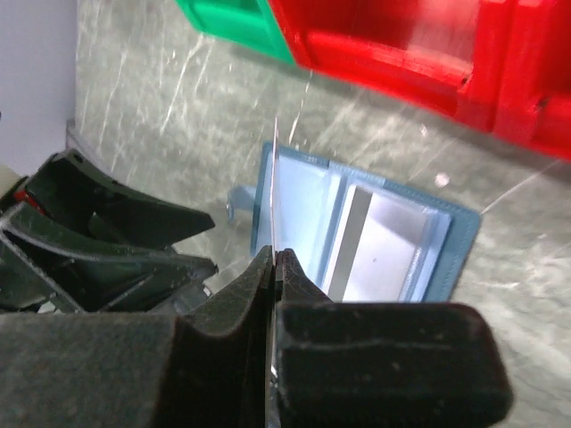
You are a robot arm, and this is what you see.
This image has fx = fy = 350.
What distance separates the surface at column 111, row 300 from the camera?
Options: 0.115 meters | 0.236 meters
0.236 meters
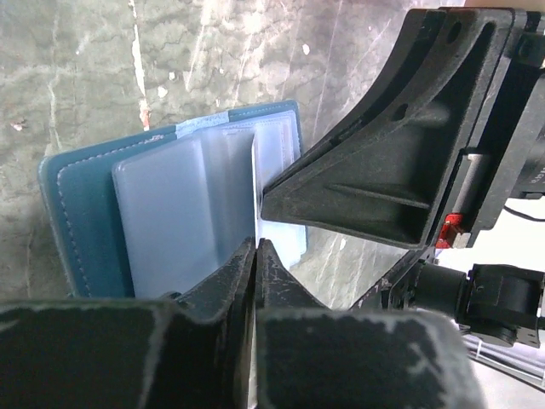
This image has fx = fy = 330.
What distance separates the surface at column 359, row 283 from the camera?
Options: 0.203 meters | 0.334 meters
0.334 meters
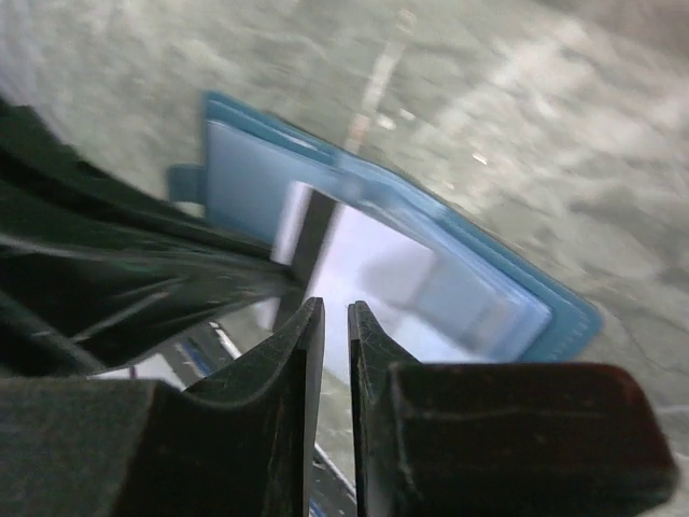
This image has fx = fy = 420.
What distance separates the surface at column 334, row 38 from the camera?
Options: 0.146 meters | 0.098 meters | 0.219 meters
0.146 meters
